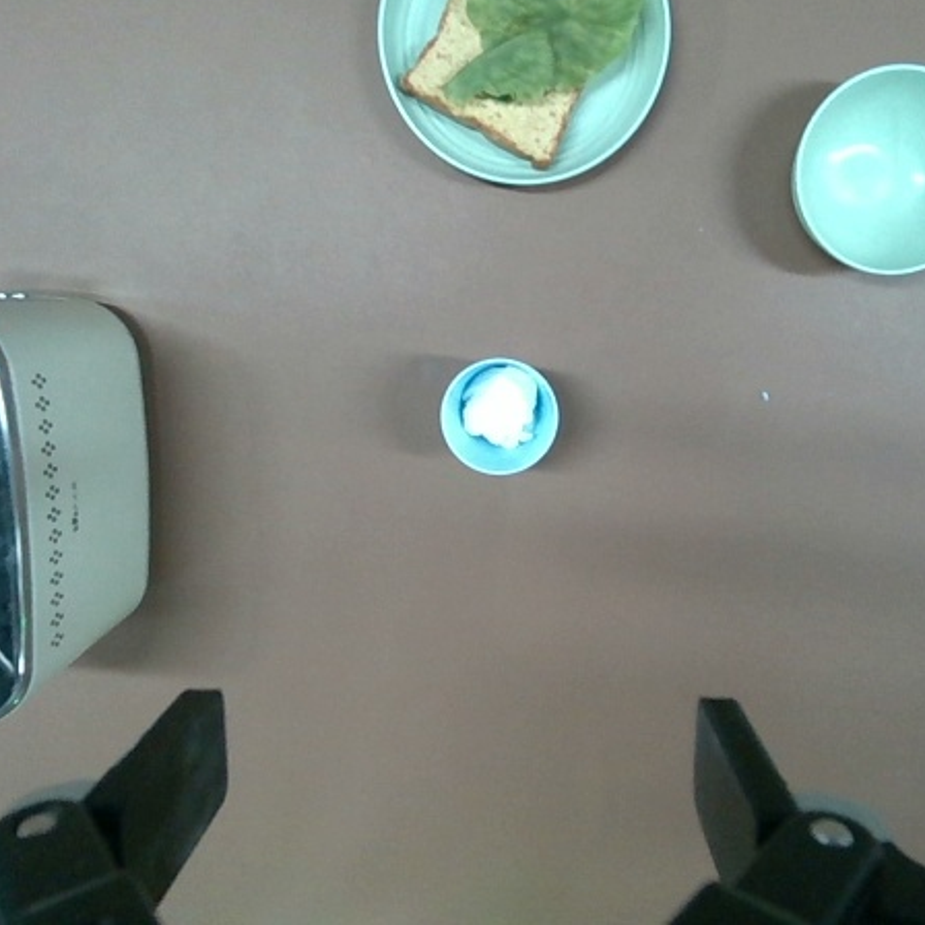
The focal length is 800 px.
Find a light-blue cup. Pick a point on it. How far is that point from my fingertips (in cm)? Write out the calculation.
Where the fingertips would meet: pixel (462, 740), depth ≈ 16.4 cm
Light-blue cup: pixel (892, 180), depth ≈ 56.9 cm
Forward = object depth − fingertip depth = 56.9 − 16.4 = 40.5 cm
Right of the fingertips ≈ 28.3 cm
Down from the fingertips ≈ -24.7 cm
Distance = √(forward² + right² + down²) = √(40.5² + 28.3² + (-24.7)²) = 55.2 cm
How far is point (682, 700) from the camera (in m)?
0.648
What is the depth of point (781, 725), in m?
0.652
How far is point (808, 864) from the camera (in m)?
0.099
